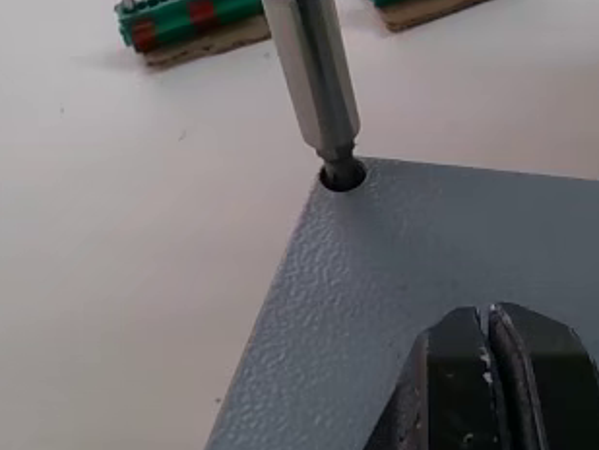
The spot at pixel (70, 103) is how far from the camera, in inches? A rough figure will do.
Looks like 10 inches.
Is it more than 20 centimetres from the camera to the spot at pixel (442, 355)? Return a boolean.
False
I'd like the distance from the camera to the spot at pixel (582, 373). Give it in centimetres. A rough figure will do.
Around 8 centimetres.
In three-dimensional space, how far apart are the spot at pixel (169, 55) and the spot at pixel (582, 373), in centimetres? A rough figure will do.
Roughly 21 centimetres.
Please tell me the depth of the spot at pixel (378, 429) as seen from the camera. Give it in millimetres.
Looks like 79 millimetres.
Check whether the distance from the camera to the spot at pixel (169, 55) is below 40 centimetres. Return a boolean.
True
